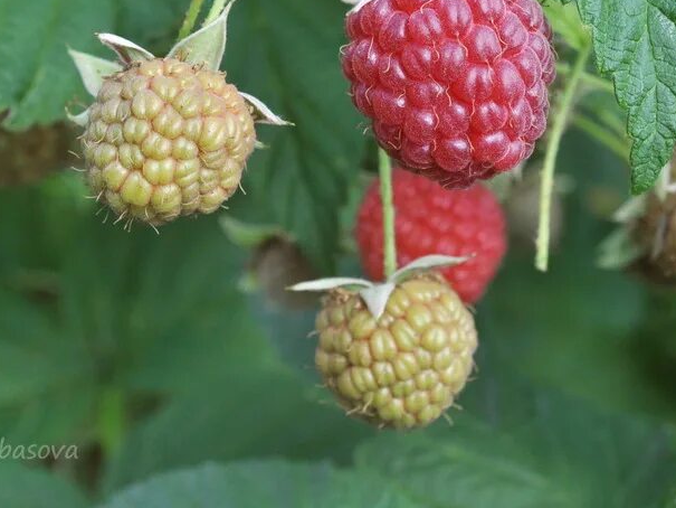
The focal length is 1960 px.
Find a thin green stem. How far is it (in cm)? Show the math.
Pixel: (551, 158)
Edges: (538, 270), (591, 40)
Apparent size = √((591 − 538)² + (270 − 40)²) = 236 px
True size ≈ 2.5 cm
Distance = focal length × true size ÷ apparent size = 1960 × 2.5 ÷ 236 = 20.8 cm
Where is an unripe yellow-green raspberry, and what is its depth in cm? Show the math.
Pixel: (167, 140)
Edges: (85, 169), (249, 111)
Apparent size = √((249 − 85)² + (169 − 111)²) = 174 px
True size ≈ 1.6 cm
Distance = focal length × true size ÷ apparent size = 1960 × 1.6 ÷ 174 = 18.0 cm
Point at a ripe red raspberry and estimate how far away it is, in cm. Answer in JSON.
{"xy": [454, 71], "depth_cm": 18.3}
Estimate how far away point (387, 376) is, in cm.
19.7
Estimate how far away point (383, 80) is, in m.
0.18
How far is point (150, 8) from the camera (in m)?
0.23
